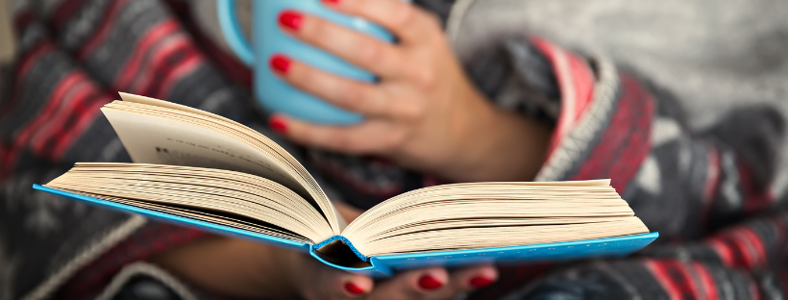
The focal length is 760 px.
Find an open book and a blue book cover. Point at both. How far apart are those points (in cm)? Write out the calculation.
Open book: at (304, 214), depth: about 33.2 cm
Blue book cover: at (403, 262), depth: about 33.7 cm
Difference in the image plane: about 4.8 cm
Depth difference = 33.7 - 33.2 = 0.5 cm
Total distance = sqrt(difference in the image plane^2 + depth difference^2) = sqrt(4.8^2 + 0.5^2) = 4.8 cm
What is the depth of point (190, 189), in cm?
33.6
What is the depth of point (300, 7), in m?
0.45
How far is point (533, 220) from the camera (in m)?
0.32
